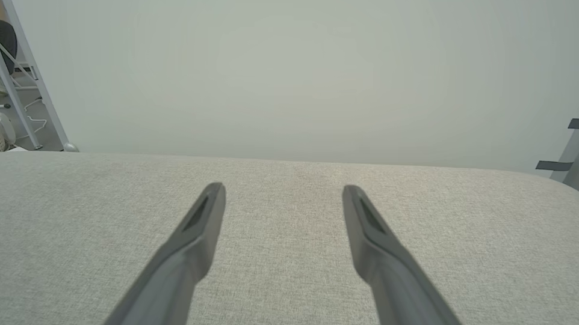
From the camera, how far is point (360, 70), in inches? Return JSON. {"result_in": 21}
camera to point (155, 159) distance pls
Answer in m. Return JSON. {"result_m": 0.44}
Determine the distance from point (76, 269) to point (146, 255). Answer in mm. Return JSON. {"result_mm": 60}
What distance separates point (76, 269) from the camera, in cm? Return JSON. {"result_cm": 25}
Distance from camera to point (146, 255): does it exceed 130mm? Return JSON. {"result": true}
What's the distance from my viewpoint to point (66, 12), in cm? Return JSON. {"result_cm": 56}
